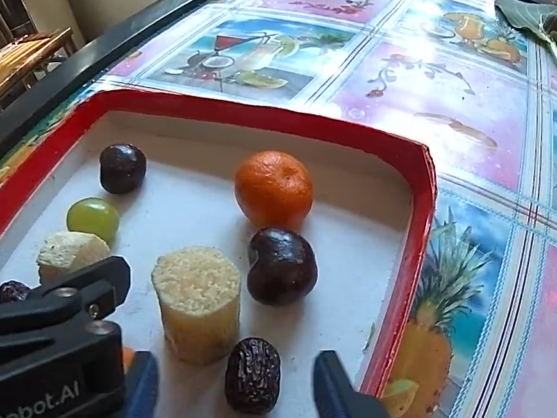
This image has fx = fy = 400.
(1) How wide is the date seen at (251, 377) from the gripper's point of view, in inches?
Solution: 0.7 inches
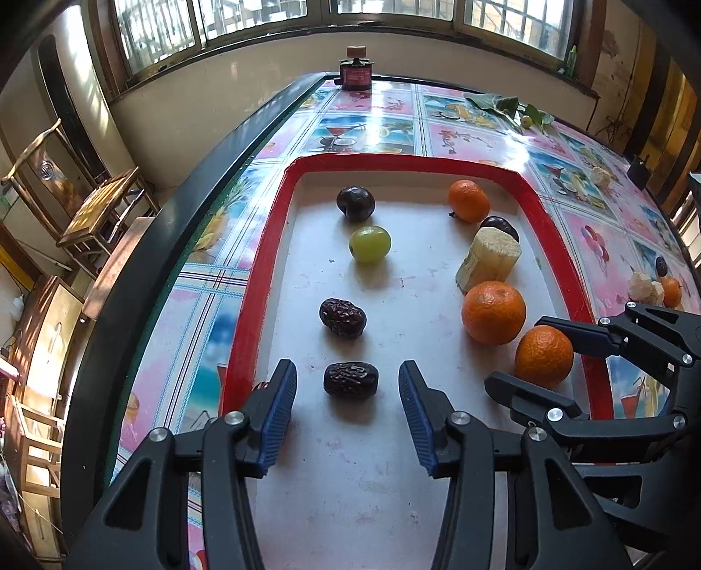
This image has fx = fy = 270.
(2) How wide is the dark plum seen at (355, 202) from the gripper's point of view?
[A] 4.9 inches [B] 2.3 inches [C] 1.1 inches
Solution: C
